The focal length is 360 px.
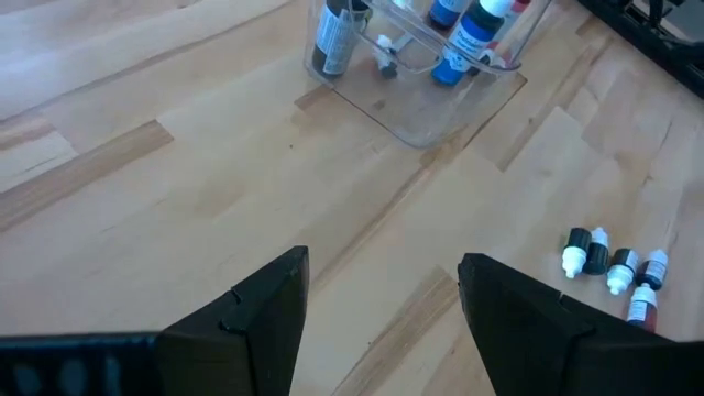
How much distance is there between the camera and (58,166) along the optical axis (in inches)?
8.84

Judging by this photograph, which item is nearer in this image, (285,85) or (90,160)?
(90,160)

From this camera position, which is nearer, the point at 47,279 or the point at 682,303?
the point at 47,279

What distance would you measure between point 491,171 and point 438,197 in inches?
2.87

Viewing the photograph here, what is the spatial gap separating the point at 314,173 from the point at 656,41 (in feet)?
2.052

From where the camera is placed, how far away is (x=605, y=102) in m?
0.461

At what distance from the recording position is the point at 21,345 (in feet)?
0.111

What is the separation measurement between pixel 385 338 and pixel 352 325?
25 millimetres

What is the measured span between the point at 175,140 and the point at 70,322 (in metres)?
0.131

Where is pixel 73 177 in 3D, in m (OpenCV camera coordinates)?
(-0.180, -0.016, 0.225)

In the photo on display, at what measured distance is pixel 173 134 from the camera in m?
0.258

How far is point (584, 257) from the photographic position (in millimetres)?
308

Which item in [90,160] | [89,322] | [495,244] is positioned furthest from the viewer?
[495,244]

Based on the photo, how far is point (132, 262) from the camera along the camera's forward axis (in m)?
0.214

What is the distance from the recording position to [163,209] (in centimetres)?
23.3

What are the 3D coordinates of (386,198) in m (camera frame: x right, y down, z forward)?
(0.026, -0.004, 0.290)

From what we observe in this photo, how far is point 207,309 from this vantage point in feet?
0.215

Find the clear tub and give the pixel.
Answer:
[441,81]
